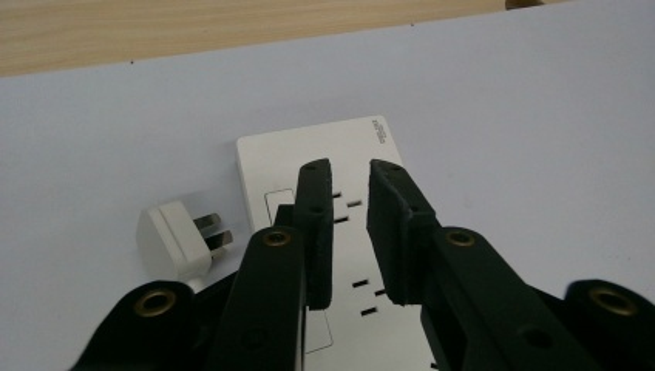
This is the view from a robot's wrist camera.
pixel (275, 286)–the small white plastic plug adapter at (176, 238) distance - 9 cm
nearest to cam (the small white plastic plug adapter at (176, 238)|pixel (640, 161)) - the small white plastic plug adapter at (176, 238)
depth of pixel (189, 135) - 19 cm
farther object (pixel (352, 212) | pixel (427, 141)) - pixel (427, 141)
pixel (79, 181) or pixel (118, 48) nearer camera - pixel (79, 181)
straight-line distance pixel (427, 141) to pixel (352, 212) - 8 cm
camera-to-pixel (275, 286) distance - 6 cm
